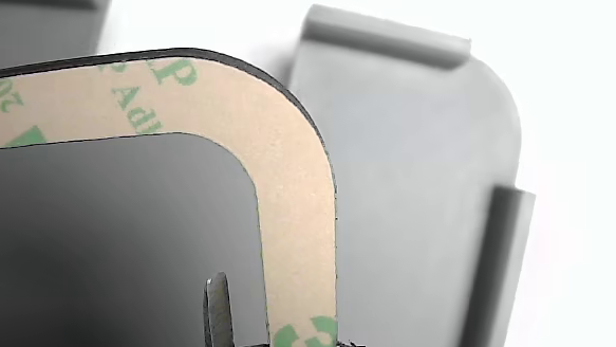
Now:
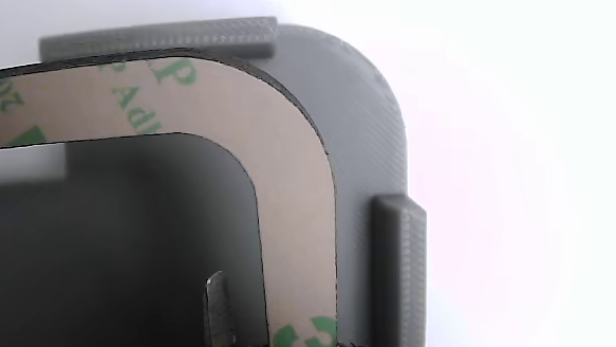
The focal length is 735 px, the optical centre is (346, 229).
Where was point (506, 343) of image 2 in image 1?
[538, 336]
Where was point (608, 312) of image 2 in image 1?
out of view
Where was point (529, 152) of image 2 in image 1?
[579, 192]
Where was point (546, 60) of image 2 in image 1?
[602, 127]
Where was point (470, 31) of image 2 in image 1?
[554, 94]
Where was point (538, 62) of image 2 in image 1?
[596, 127]
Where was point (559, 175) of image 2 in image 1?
[597, 214]
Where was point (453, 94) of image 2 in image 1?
[534, 137]
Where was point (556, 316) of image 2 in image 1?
[578, 323]
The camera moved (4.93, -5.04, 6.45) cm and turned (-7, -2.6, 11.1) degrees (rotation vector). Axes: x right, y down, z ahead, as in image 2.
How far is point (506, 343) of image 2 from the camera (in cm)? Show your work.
In image 1: (538, 336)
Lens distortion: too large to triangulate
Depth ≈ 25.6 cm
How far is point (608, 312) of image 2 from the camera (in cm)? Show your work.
In image 1: out of view, so can't triangulate
Depth ≈ 25.9 cm
